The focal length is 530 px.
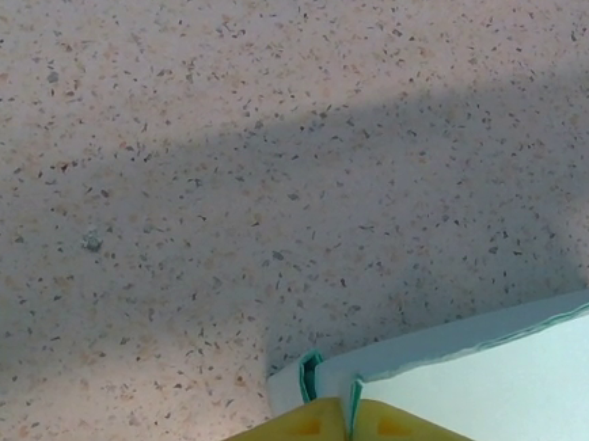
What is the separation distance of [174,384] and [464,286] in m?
0.127

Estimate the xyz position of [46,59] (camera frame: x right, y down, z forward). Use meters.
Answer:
(-0.102, -0.067, 0.229)

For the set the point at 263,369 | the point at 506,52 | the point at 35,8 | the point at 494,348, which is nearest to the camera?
the point at 494,348

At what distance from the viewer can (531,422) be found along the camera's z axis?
0.364ft

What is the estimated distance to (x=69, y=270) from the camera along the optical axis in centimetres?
21.0

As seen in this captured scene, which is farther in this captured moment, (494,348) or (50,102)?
(50,102)

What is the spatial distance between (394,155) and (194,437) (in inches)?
5.66

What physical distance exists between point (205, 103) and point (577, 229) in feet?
0.595

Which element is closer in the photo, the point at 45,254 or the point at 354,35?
the point at 45,254

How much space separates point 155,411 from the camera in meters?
0.201

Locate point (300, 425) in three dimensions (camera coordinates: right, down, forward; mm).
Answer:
(1, 31, 79)

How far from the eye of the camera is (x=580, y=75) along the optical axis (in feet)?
0.859

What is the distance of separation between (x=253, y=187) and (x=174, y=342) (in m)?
0.070

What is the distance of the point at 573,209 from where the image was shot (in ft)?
0.796

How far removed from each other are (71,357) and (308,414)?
0.488 feet

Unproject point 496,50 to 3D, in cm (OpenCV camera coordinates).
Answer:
(10.1, -8.5, 25.9)

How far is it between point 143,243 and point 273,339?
6.4cm

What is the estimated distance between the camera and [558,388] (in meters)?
0.112

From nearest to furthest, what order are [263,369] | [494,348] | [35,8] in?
[494,348] → [263,369] → [35,8]

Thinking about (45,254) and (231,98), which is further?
(231,98)

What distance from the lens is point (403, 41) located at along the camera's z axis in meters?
0.253

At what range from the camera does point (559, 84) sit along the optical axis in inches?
10.18

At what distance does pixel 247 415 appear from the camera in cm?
20.4
